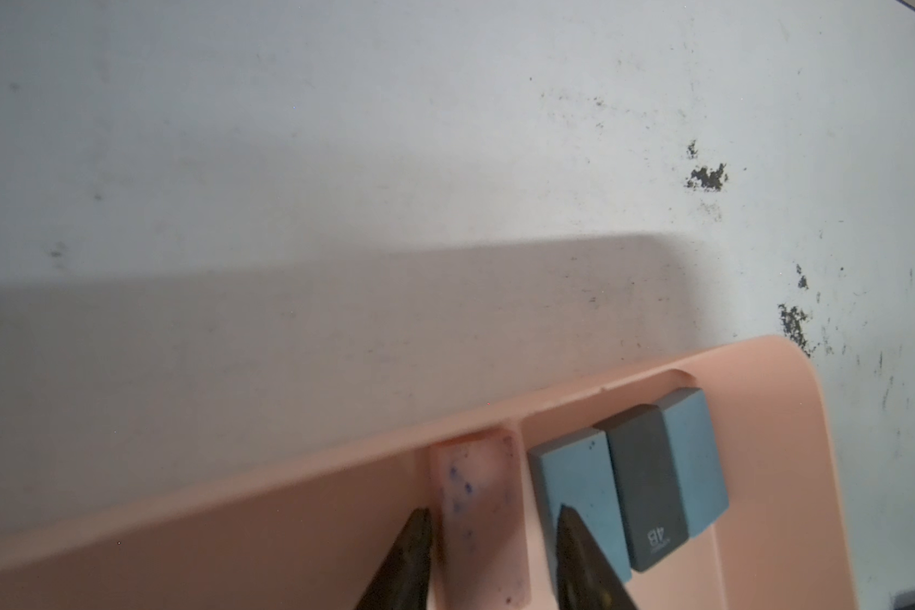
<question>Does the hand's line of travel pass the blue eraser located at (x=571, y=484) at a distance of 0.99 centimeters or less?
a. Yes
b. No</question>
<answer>b</answer>
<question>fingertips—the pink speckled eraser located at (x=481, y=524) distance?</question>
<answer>0.4 centimeters</answer>
